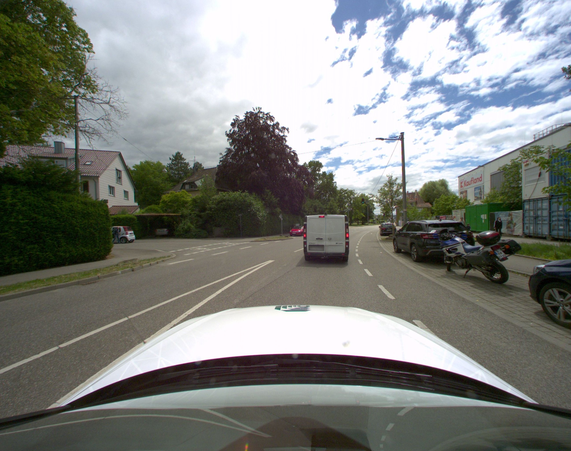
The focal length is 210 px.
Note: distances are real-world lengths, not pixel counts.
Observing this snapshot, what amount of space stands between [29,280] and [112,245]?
446cm

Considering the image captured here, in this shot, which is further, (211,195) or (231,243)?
(211,195)

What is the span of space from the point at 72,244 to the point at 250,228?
17.8m

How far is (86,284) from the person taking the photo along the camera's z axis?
6387mm

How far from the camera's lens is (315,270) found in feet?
23.4

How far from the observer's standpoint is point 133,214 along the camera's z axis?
27151mm

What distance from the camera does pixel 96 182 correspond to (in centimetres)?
2506

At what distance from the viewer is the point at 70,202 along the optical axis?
969cm

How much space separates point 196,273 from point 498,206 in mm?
26495

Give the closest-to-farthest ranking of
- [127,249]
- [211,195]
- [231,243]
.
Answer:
[127,249] < [231,243] < [211,195]

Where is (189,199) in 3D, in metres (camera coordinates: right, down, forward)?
(-12.76, -3.14, 27.24)

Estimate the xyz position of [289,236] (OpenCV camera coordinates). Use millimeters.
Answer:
(-25, 1622, 29540)

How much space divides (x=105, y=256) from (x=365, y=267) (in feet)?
41.7

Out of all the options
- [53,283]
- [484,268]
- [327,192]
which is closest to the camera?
[484,268]

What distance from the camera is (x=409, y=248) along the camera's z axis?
9.17 metres

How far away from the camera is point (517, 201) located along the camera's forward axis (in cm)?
1945

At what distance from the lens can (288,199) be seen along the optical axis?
32670mm

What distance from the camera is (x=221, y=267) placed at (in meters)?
8.07

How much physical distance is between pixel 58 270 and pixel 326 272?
1053 cm

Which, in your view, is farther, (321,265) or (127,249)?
(127,249)

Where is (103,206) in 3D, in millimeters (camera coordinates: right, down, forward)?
(-9592, -914, 11017)

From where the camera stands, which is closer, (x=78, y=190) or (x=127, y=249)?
(x=78, y=190)

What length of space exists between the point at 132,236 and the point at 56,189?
472 inches
